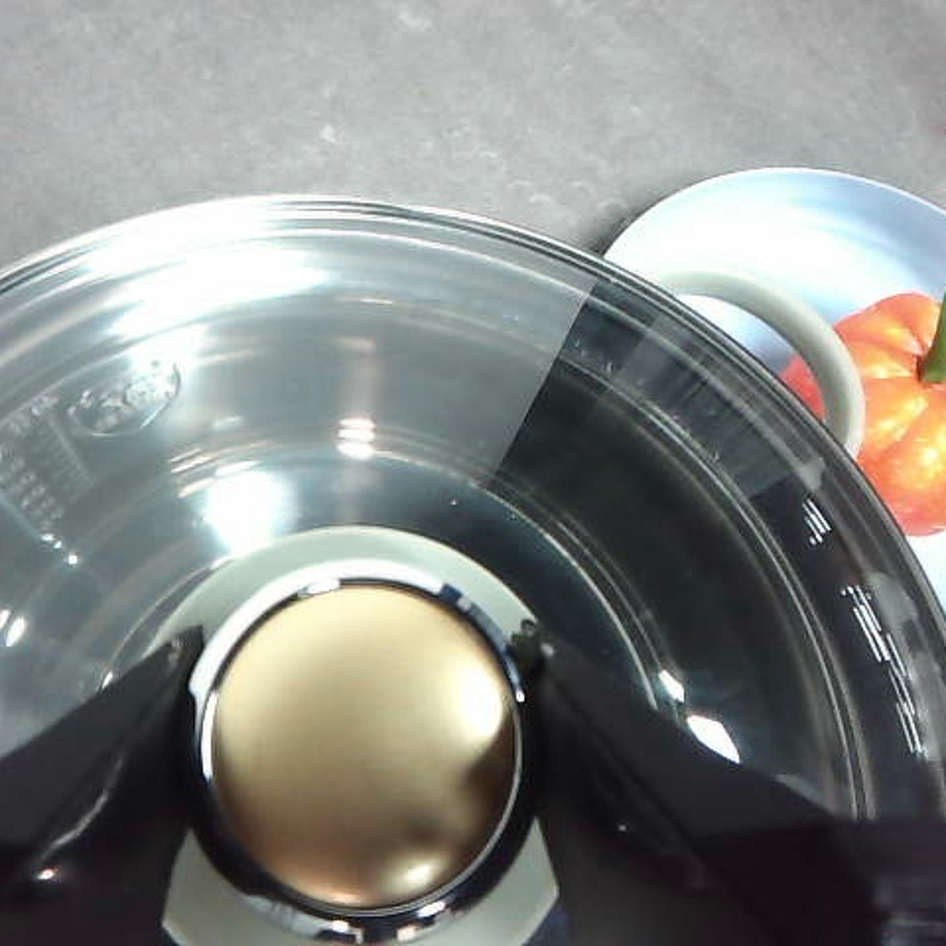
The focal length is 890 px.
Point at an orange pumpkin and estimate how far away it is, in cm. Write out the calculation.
Location: (911, 343)
Edges: (903, 294), (924, 534)
Size in the image = √((924 - 903)² + (534 - 294)²) = 241 px
Actual size ≈ 8.1 cm
Distance from the camera = focal length · actual size / size in the image = 890 · 8.1 / 241 = 29.9 cm
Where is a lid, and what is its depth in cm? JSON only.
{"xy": [194, 393], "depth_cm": 20.4}
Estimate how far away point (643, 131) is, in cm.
39.0
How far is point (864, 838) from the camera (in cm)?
5.6
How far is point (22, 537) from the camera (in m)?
0.199
